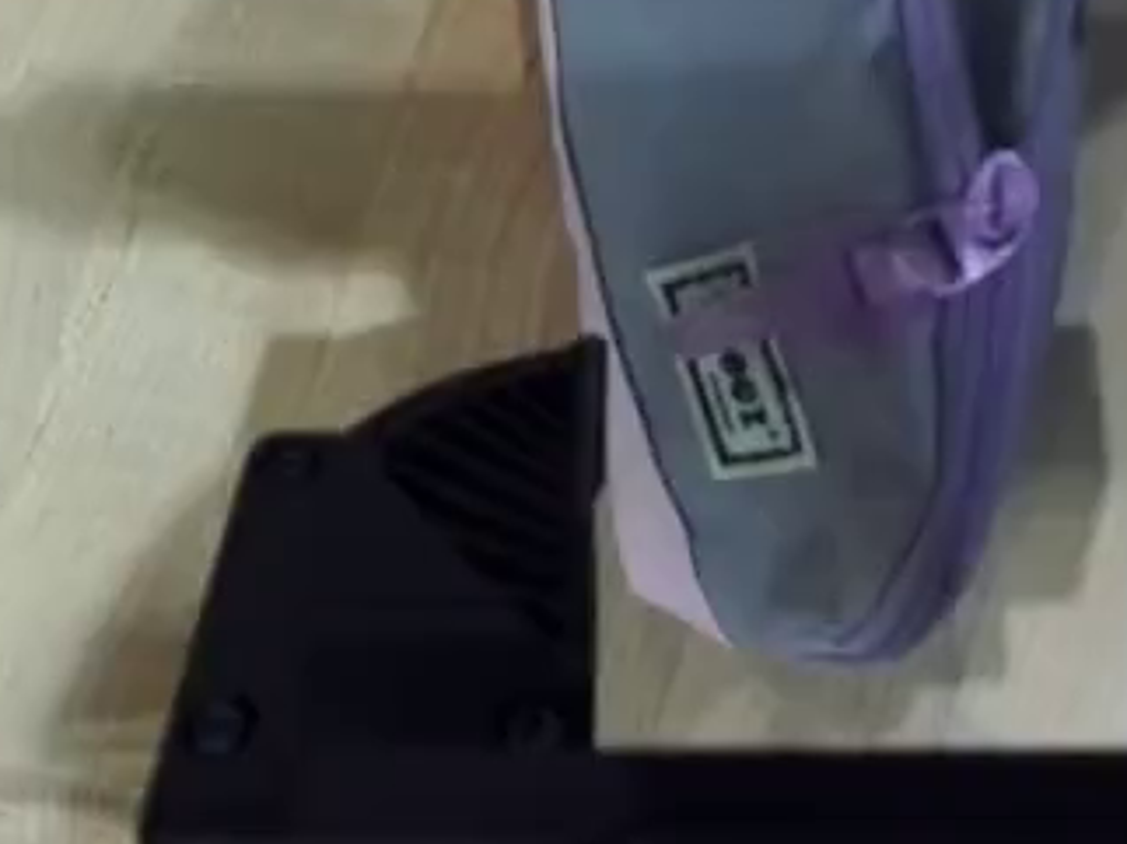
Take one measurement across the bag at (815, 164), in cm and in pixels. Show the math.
Real size ~ 8.8 cm
Edges: (561, 164), (1072, 164)
Size in the image = 1072 - 561 = 511 px
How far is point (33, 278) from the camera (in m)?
0.243
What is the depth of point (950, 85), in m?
0.180
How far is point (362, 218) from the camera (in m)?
0.257
